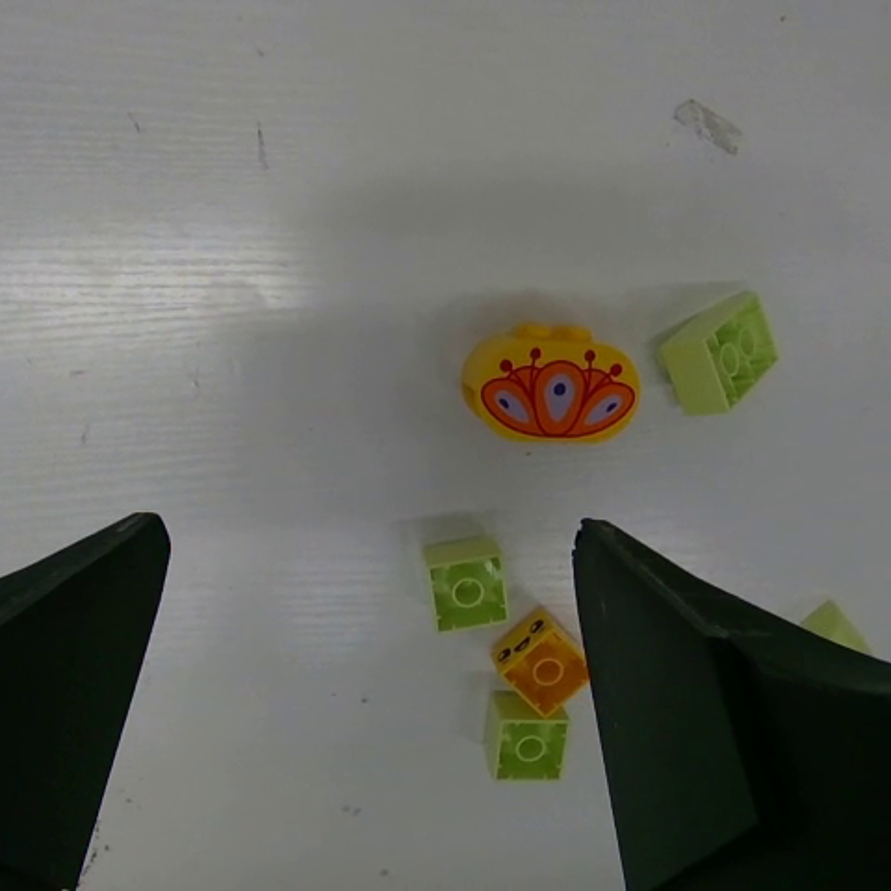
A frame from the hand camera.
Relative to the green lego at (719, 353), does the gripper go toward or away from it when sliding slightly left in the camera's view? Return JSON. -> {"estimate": "away from"}
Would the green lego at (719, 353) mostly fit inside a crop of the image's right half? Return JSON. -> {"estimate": "yes"}
